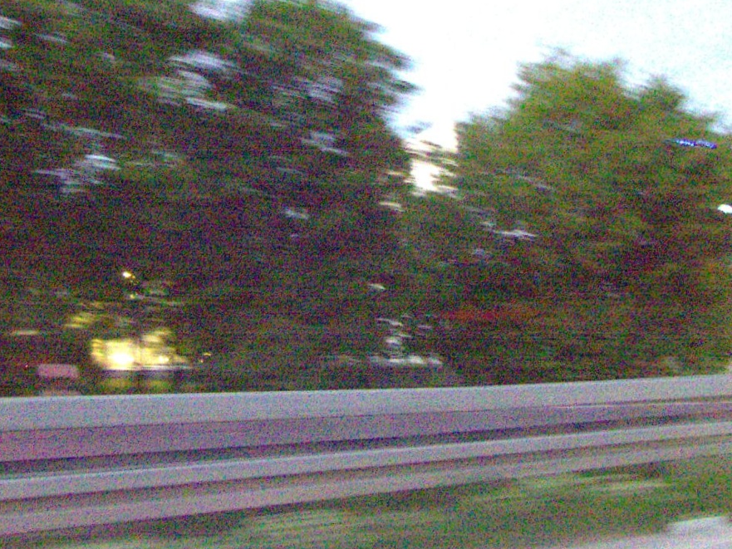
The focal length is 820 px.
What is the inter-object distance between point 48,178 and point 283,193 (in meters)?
5.33

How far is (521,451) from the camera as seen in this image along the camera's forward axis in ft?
22.7

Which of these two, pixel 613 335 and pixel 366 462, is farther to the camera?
pixel 613 335

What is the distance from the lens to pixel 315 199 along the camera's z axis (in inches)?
769

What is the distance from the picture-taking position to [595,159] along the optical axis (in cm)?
2400

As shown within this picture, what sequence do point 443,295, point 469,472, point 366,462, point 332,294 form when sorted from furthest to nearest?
point 443,295, point 332,294, point 469,472, point 366,462

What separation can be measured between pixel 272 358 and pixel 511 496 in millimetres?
13108

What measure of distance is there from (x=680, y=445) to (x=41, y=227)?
43.8 ft

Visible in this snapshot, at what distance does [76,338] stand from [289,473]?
12715 mm

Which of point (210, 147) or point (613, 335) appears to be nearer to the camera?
point (210, 147)

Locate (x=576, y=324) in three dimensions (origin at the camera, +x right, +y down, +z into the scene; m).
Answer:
(5.98, 1.43, 24.61)

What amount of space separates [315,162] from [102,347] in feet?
71.6

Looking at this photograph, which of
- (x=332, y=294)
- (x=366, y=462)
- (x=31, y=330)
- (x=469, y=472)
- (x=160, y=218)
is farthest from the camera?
(x=332, y=294)

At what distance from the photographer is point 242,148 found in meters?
17.9

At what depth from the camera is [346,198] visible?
19696 millimetres

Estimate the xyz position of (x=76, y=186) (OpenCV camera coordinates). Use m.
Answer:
(-6.29, -1.86, 17.32)

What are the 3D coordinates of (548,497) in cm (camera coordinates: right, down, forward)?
(144, 172, 666)

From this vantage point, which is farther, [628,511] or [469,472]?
[628,511]

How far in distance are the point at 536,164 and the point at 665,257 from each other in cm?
675

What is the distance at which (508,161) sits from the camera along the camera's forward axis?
23735mm

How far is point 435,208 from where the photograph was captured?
1033 inches

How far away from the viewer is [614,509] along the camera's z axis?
7.01m

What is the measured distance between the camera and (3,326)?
50.8 ft
